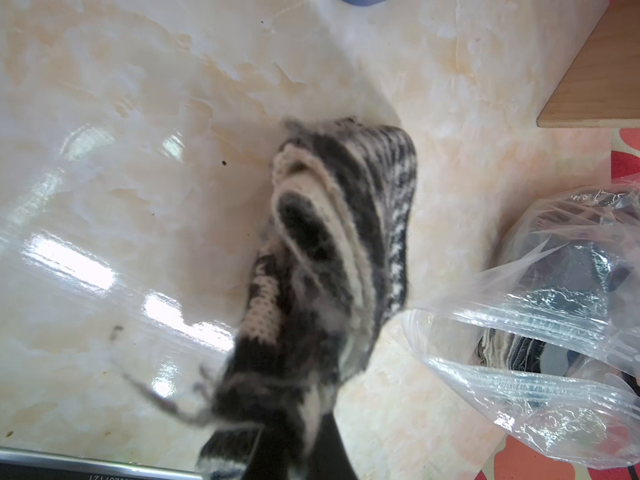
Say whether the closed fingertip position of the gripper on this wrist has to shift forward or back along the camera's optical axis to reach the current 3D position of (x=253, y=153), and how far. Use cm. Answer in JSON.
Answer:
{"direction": "forward", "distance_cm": 9.3}

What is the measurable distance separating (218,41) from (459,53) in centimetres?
22.3

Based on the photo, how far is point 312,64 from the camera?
19.1cm

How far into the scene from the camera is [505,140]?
33.9 centimetres

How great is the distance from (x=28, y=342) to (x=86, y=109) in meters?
0.14

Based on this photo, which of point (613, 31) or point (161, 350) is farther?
point (613, 31)

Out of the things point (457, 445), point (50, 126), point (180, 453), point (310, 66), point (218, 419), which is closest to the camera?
point (218, 419)

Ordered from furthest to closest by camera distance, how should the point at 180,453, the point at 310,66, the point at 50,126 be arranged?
1. the point at 180,453
2. the point at 310,66
3. the point at 50,126

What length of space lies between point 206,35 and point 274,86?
4.8 centimetres

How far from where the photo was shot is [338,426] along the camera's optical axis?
1.140 feet

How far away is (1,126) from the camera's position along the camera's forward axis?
121 mm

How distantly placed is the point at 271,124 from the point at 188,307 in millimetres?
141

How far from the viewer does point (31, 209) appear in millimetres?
135

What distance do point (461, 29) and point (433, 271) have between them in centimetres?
23.5

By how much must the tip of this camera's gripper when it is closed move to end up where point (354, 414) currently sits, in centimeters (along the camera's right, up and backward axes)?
(5.1, -16.3, -26.1)

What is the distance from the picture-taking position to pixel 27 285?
0.473 ft

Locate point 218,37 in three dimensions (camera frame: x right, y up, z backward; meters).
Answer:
(-0.062, 0.115, -0.157)

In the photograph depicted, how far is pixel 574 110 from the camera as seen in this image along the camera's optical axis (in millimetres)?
338

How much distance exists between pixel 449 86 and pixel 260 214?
8.54 inches

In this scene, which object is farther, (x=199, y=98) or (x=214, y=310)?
(x=214, y=310)

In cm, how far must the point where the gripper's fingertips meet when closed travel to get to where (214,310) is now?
13.8

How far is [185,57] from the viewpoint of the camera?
0.495ft

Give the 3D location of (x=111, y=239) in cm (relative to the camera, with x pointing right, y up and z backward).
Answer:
(-13.2, 0.1, -15.9)

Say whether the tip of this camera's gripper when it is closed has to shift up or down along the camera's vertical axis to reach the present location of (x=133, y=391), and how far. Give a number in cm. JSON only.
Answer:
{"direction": "down", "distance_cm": 5.9}

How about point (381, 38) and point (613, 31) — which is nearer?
point (381, 38)

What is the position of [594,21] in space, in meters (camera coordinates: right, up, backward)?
(0.338, 0.253, -0.356)

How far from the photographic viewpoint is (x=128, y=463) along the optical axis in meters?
0.21
